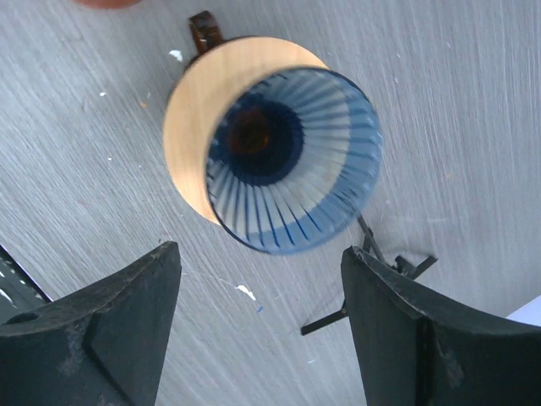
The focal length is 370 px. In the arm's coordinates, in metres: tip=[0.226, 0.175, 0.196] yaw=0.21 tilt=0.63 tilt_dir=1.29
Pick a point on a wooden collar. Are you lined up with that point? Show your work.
Wooden collar: pixel (189, 127)
Where the gripper would land if it went straight down: (234, 217)
Gap right in the picture: about -0.014 m
Gap up in the picture: about 0.042 m
Picture right, in the arm's axes = (cos(yaw), sin(yaw)) = (cos(0.21), sin(0.21)) = (0.978, 0.208)
Picture up, in the arm's axes = (-sin(yaw), cos(yaw)) = (-0.208, 0.978)
Move = gap right * picture right + gap up * picture up = -0.014 * (0.978, 0.208) + 0.042 * (-0.208, 0.978) = (-0.022, 0.038) m
Goal = tip + move = (0.226, 0.175) + (-0.022, 0.038) = (0.204, 0.213) m
Length of the move = sqrt((-0.022)^2 + 0.038^2) = 0.044 m
Lined up (within 0.02 m)? 0.044 >= 0.02, so no
